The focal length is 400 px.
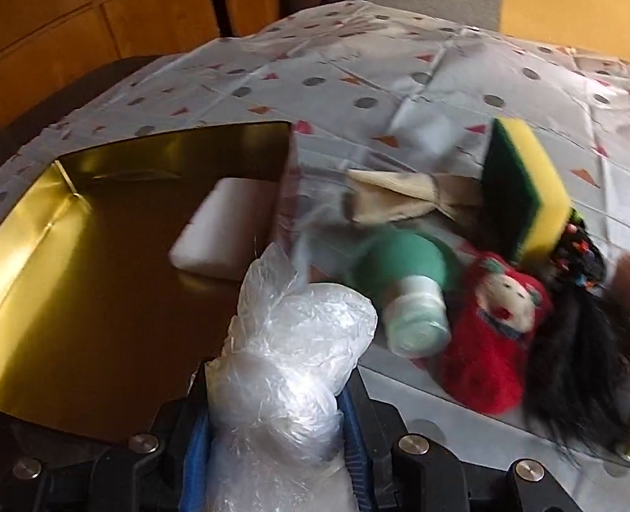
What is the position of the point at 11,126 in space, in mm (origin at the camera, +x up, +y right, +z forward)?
(302, -674, 658)

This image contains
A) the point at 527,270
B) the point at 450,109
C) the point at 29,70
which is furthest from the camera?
the point at 29,70

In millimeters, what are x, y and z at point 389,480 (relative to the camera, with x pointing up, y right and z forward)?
(-46, 16, 70)

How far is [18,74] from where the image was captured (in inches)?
26.58

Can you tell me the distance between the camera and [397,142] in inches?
14.83

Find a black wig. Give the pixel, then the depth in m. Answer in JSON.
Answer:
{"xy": [580, 363], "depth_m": 0.182}

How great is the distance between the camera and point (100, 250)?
12.49 inches

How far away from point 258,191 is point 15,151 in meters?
0.56

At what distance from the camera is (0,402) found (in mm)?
218

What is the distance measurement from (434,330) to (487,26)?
87.6 centimetres

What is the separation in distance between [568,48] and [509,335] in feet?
2.71

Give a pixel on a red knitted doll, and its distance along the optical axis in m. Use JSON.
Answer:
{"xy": [497, 331], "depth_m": 0.199}

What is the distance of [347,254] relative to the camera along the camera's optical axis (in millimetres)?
290

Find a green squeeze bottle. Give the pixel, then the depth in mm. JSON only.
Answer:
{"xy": [407, 296], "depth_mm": 216}

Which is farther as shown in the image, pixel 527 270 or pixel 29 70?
pixel 29 70

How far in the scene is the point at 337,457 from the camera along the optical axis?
8.7 centimetres

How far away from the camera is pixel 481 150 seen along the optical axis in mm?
361

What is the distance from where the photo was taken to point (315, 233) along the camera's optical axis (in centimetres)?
30.4

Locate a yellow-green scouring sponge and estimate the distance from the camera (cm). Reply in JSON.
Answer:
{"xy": [526, 190], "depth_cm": 22.6}

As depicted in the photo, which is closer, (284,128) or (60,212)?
(284,128)

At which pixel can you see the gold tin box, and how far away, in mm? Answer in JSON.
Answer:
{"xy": [36, 267], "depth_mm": 316}

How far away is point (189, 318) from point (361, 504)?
0.21 meters

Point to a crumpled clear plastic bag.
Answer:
(289,382)
